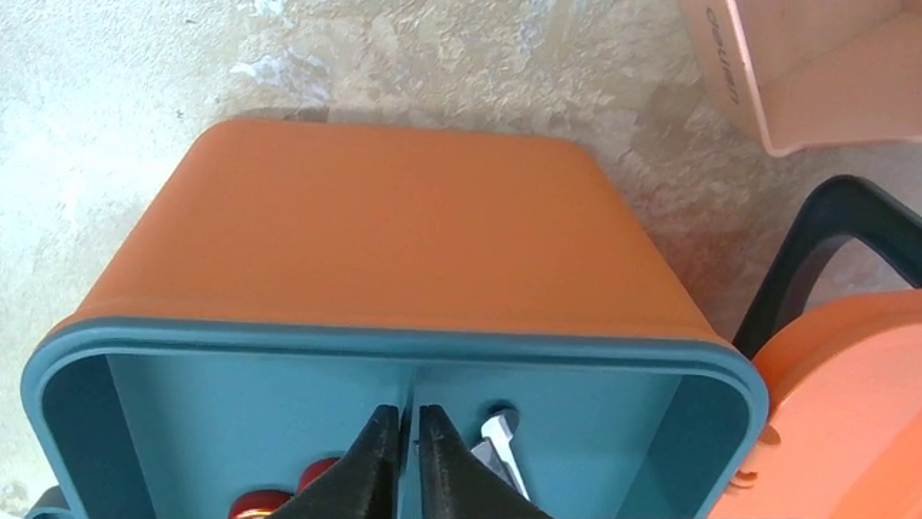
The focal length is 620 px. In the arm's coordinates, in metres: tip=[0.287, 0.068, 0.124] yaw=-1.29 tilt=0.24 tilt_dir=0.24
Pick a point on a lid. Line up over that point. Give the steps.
Lid: pixel (877, 461)
Spot straight below the gripper: (409, 376)
Offset right in the image ~ 0.181 m
Offset up in the image ~ -0.074 m
Image right, in the arm's axes = (cos(yaw), sin(yaw)) = (cos(-1.29), sin(-1.29)) = (0.277, -0.961)
Image up, in the arm's axes = (-sin(yaw), cos(yaw)) = (0.961, 0.277)
Move = offset right * image right + offset up * image up = 0.181 * (0.277, -0.961) + (-0.074) * (0.961, 0.277) = (-0.021, -0.194) m
New position = tip + move = (0.287, 0.068) + (-0.021, -0.194) = (0.266, -0.126) m
Distance to move = sqrt((-0.021)**2 + (-0.194)**2) = 0.195 m
Already lined up (within 0.02 m)? 0.195 >= 0.02, so no
